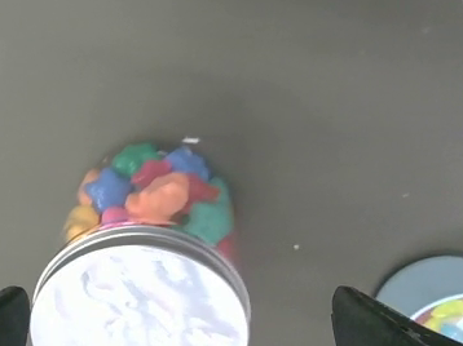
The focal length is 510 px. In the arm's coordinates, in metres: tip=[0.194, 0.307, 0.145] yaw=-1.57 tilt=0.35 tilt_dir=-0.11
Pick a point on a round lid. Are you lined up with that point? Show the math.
Round lid: at (139, 328)
Where the gripper would land: (177, 240)
Error right in the image ≈ -0.015 m
Error up in the image ≈ -0.036 m
Image right, in the arm's axes = (cos(yaw), sin(yaw)) = (cos(-1.57), sin(-1.57)) = (0.001, -1.000)
Image up, in the arm's axes = (-sin(yaw), cos(yaw)) = (1.000, 0.001)
Move = error right · image right + error up · image up = -0.015 · (0.001, -1.000) + (-0.036) · (1.000, 0.001) = (-0.036, 0.015) m
New position = tip + move = (0.194, 0.307) + (-0.036, 0.015) = (0.158, 0.322) m
Length of the move = √((-0.036)² + 0.015²) = 0.039 m
Lined up (within 0.02 m)? 0.039 ≥ 0.02, so no
